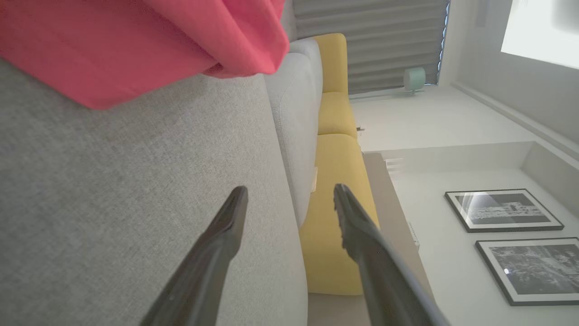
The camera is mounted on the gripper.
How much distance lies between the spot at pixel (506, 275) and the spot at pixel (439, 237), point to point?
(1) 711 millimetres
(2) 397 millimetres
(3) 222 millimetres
2
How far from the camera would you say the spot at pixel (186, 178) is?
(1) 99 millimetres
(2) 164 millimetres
2
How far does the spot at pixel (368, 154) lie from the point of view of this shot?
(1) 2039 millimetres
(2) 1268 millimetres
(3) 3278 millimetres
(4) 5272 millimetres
1
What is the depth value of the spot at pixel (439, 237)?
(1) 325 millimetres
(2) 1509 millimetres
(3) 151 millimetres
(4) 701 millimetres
2
